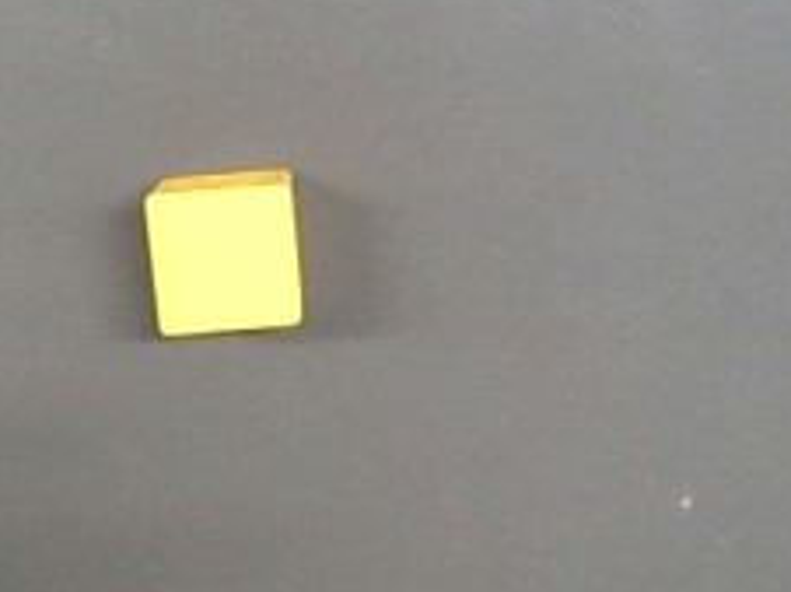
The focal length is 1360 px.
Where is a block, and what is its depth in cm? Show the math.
Position in the image: (218, 229)
Endpoints: (217, 177), (231, 330)
Size in pixels = sqrt((231 - 217)^2 + (330 - 177)^2) = 154 px
True size: about 5.4 cm
Depth = focal length * true size / size in pixels = 1360 * 5.4 / 154 = 47.7 cm
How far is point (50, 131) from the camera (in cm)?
50.9
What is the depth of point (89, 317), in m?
0.53
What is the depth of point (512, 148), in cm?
51.1
